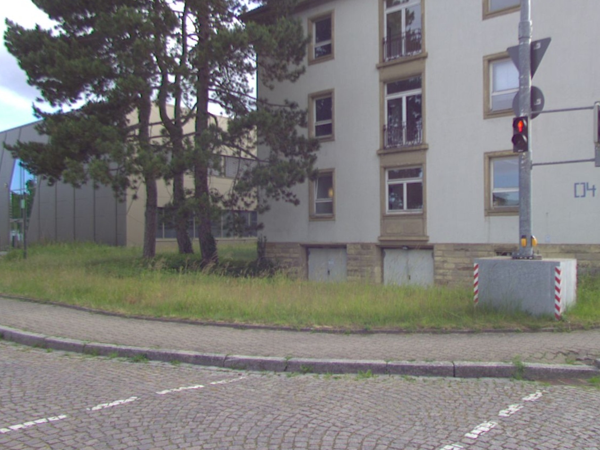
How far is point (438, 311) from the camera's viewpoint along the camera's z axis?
8.61 metres

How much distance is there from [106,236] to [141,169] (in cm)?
2001

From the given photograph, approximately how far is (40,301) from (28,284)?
3.24 m

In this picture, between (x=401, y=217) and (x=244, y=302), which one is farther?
(x=401, y=217)

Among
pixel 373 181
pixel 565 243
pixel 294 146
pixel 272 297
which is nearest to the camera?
pixel 272 297

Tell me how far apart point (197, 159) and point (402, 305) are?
10591 mm

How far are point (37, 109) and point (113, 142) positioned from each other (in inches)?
145

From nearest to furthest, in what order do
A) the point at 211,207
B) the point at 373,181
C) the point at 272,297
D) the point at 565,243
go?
the point at 272,297, the point at 565,243, the point at 211,207, the point at 373,181

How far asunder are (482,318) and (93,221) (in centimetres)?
3342

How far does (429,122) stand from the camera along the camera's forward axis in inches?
795

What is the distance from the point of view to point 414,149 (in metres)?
20.5

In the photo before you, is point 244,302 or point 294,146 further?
point 294,146

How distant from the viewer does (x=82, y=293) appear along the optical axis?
11767mm

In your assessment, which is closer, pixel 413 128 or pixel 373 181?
pixel 413 128

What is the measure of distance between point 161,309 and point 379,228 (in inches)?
523

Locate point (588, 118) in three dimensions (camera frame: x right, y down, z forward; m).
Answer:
(9.31, -3.36, 16.43)

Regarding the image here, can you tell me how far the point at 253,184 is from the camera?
18.3m

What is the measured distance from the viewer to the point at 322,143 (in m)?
23.7

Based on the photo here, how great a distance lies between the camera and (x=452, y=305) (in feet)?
28.6

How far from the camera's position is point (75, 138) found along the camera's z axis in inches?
702

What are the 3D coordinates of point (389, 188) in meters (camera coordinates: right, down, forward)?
(3.72, -1.49, 21.73)

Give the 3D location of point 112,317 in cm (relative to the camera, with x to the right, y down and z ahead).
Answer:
(-336, 161, 985)

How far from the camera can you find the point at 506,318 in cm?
818
